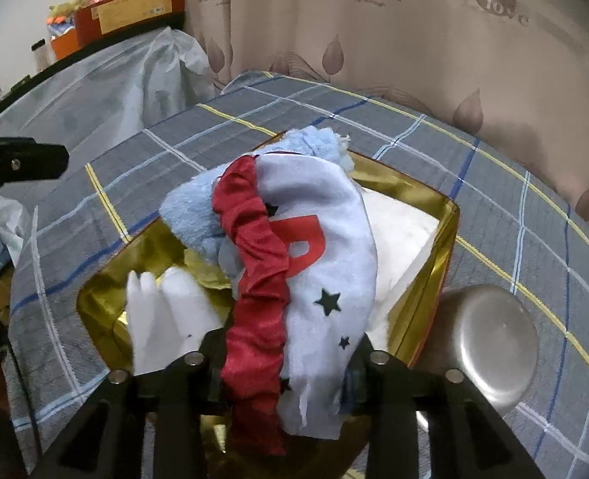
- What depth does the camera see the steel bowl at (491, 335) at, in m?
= 0.12
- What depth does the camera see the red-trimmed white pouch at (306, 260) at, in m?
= 0.09
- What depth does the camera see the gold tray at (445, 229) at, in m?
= 0.17
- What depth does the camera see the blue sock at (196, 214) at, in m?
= 0.13
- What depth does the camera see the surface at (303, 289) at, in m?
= 0.09
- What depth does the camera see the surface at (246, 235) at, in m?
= 0.10
